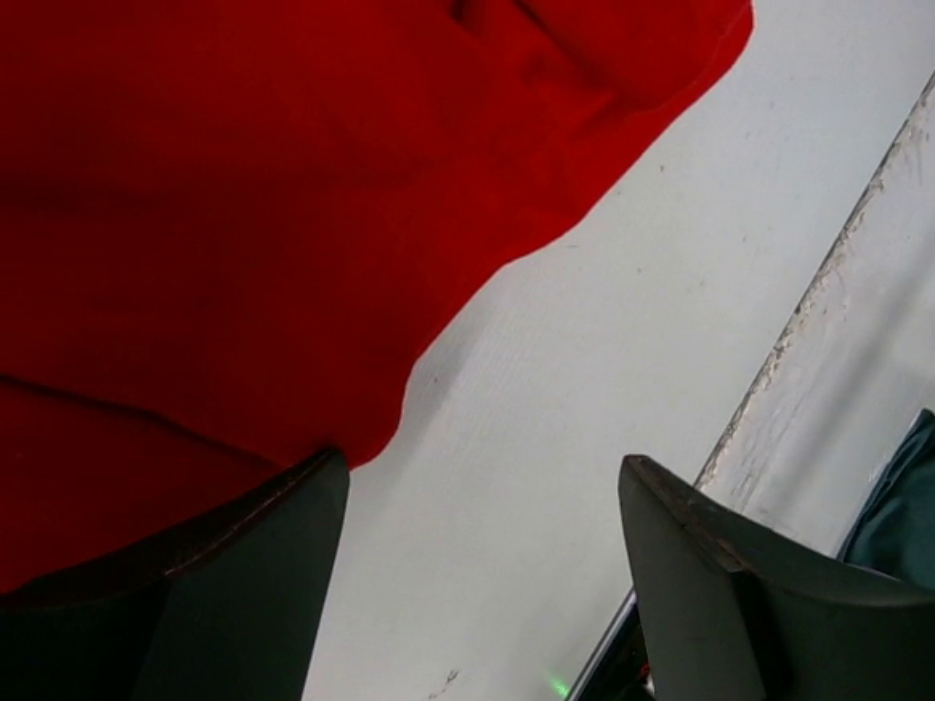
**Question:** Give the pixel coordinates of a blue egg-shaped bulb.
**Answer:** I don't see a blue egg-shaped bulb.

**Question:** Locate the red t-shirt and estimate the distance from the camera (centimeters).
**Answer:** (241, 209), 11.2cm

